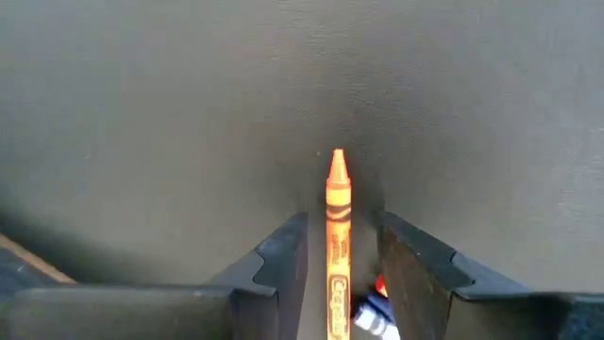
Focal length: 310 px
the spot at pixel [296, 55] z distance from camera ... 10 cm.
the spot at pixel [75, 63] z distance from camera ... 11 cm.
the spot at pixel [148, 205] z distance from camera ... 13 cm.
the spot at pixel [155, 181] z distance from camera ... 12 cm.
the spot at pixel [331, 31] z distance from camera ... 10 cm.
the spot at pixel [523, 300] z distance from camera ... 4 cm.
